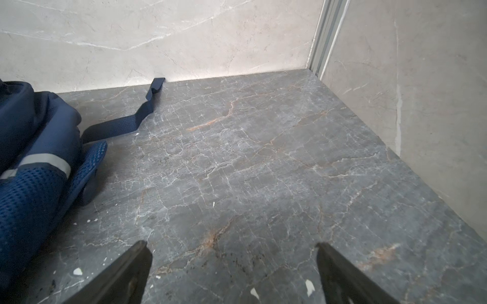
Where does the backpack near (34, 137) sit laterally compared with the fingertips in centimeters? Just the number. Positive means right.

-21.5

The backpack near (34, 137) — how far ahead of the fingertips along the approach axis in centimeters? Just the number.

10.3

Does the robot need to move its hand up or down, as its camera sees things, to point at the backpack near (34, 137)?

up

